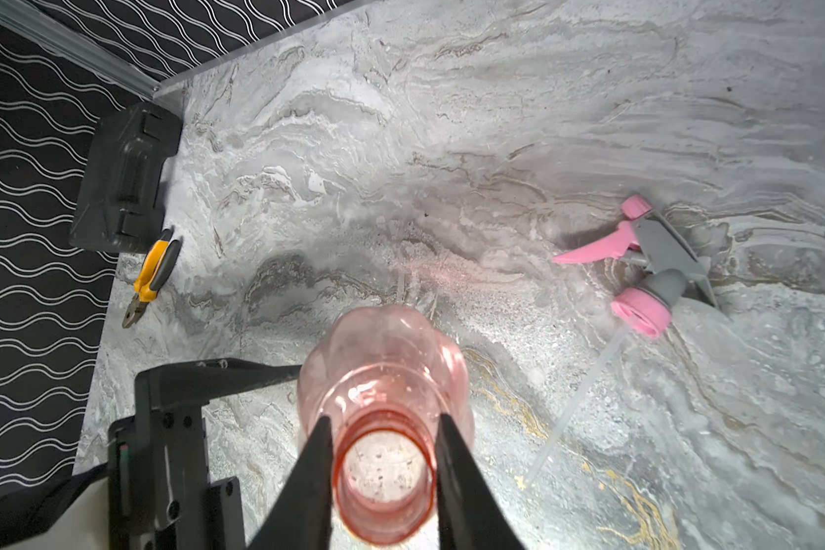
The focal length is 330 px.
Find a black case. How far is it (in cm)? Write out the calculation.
Position in the image: (118, 219)
Endpoints: (110, 251), (146, 102)
Span in the image = √((146 - 110)² + (251 - 102)²) = 153 px
Real span ≈ 23.5 cm
Depth = focal length · real span / span in the image = 330 · 23.5 / 153 = 50.7 cm
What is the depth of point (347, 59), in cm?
42.7
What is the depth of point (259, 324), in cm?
41.6
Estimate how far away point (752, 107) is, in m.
0.23
